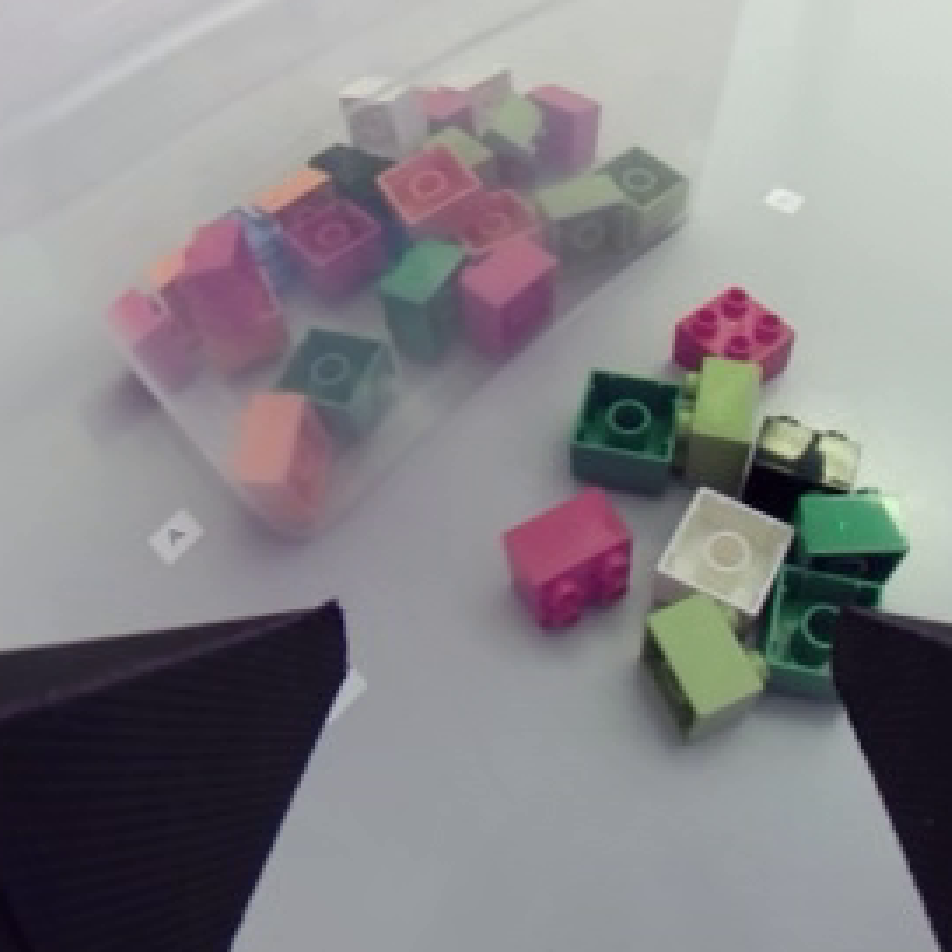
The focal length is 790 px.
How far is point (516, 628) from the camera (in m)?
0.234
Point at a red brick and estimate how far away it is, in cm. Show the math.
Pixel: (568, 554)
Edges: (516, 590), (628, 531)
Size in the image = √((628 - 516)² + (590 - 531)²) = 127 px
Physical size ≈ 3.5 cm
Distance from the camera = focal length × physical size / size in the image = 790 × 3.5 / 127 = 21.8 cm
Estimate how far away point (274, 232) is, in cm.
16.0
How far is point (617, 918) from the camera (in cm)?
18.3
